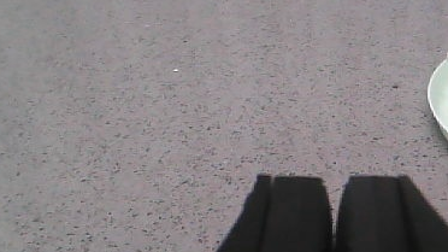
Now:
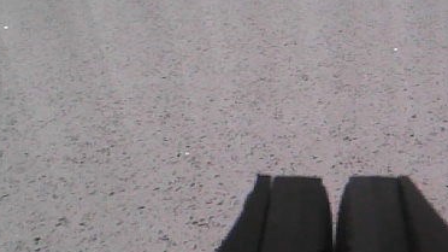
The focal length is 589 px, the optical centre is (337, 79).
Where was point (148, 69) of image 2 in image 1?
[67, 166]
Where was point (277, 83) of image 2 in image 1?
[202, 188]
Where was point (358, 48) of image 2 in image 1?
[281, 133]
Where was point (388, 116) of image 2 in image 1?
hidden
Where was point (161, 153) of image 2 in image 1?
out of view
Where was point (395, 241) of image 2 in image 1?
on the gripper
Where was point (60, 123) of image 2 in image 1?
out of view
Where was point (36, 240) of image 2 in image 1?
out of view
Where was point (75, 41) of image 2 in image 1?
out of view
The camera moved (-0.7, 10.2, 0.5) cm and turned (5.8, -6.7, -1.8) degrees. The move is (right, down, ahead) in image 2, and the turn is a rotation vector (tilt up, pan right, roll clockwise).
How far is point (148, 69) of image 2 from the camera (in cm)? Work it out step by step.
In image 1: (67, 166)
Lens distortion: small
Corrected for the turn = (67, 166) rotated by (-5.8, 6.7, 1.8) degrees = (139, 215)
Shift in y = 215 − 69 = 146 px
Pixels from centre = 215 − 79 = 136 px
Depth = (focal length × move down − pixels from centre × move ahead) ÷ shift = (589 × 10.2 − 136 × 0.5) ÷ 146 = (6007.8 − 68) ÷ 146 = 5939.8 ÷ 146 = 40.7 cm
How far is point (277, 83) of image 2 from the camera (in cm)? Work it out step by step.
In image 1: (202, 188)
Lens distortion: small
Corrected for the turn = (202, 188) rotated by (-5.8, 6.7, 1.8) degrees = (266, 245)
Shift in y = 245 − 83 = 162 px
Pixels from centre = 245 − 79 = 166 px
Depth = (focal length × move down − pixels from centre × move ahead) ÷ shift = (589 × 10.2 − 166 × 0.5) ÷ 162 = (6007.8 − 83) ÷ 162 = 5924.8 ÷ 162 = 36.6 cm
